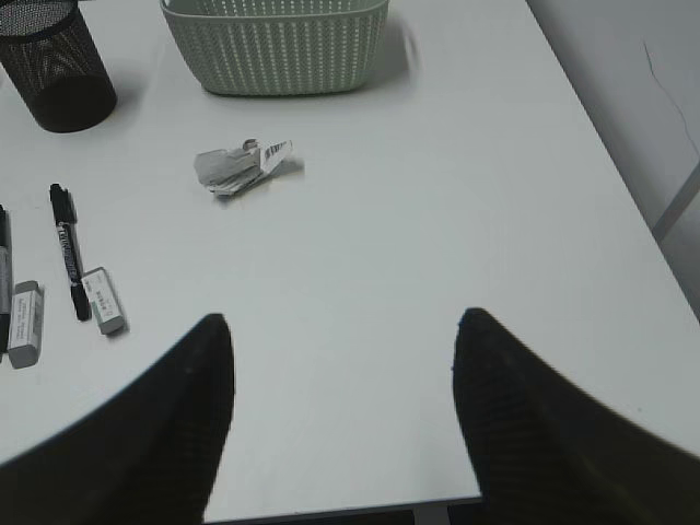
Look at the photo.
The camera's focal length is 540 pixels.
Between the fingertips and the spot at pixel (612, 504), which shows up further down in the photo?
the spot at pixel (612, 504)
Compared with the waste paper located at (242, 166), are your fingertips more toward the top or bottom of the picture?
bottom
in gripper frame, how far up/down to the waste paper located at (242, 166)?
down by 4.7 cm
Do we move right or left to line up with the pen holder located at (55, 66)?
left
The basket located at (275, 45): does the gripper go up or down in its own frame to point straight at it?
up
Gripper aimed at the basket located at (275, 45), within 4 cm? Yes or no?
no
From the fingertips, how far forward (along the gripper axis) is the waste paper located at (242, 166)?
roughly 31.3 cm
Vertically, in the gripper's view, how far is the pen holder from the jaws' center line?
up by 2.4 cm
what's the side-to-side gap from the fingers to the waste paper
left by 7.6 cm
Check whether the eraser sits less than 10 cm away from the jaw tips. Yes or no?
no
